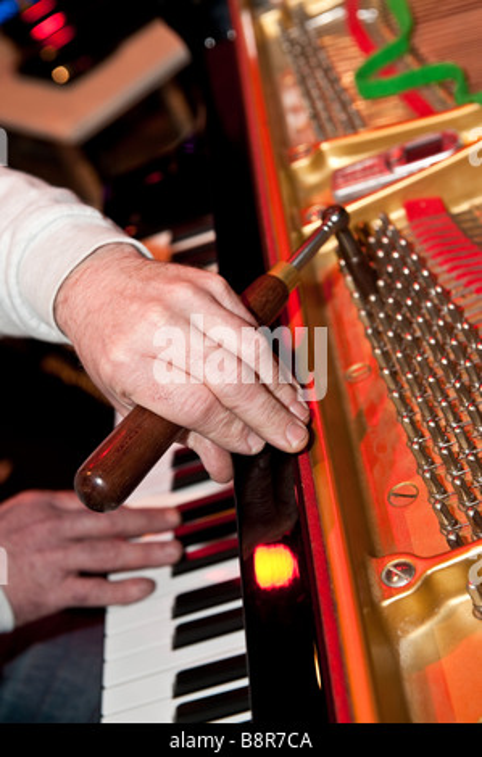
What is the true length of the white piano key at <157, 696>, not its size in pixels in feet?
End to end, the white piano key at <157, 696> spans about 0.5ft.
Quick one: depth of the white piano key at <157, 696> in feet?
The white piano key at <157, 696> has a depth from the camera of 4.2ft.
